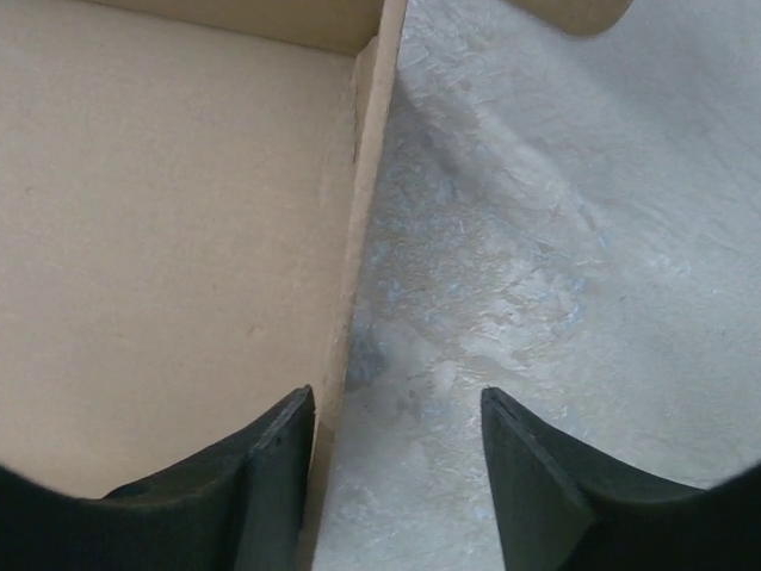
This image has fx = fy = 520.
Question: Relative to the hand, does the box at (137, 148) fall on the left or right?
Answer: left

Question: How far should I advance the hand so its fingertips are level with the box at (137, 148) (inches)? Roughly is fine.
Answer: 3

